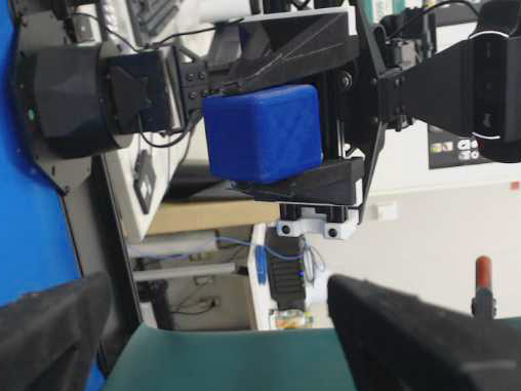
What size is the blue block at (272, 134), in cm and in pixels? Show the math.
Actual span ≈ 5.2 cm
Opposite edges: (208, 143), (319, 129)
Span in the image = √((319 - 208)² + (143 - 129)²) = 112 px
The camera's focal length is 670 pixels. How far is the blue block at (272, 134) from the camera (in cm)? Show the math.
Depth = focal length × actual span / span in the image = 670 × 5.2 / 112 = 31.1 cm
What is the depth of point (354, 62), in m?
0.37
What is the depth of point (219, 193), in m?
2.22
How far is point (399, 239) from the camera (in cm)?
350.4
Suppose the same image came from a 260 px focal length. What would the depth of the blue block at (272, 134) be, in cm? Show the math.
Depth = focal length × actual span / span in the image = 260 × 5.2 / 112 = 12.1 cm
